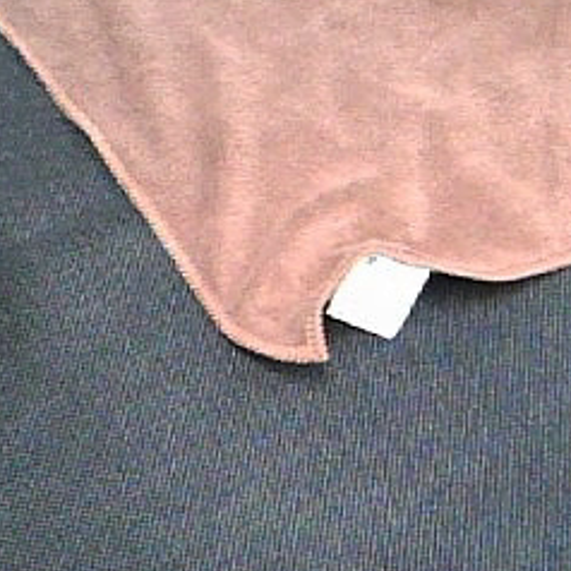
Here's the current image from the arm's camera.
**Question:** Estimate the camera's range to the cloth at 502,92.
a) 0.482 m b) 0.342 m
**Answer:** a

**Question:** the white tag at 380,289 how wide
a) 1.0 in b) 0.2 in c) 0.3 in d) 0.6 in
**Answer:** a

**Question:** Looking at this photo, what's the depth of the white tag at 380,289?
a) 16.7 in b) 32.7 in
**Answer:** a

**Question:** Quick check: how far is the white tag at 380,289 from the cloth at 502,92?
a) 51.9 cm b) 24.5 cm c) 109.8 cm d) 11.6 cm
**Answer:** d

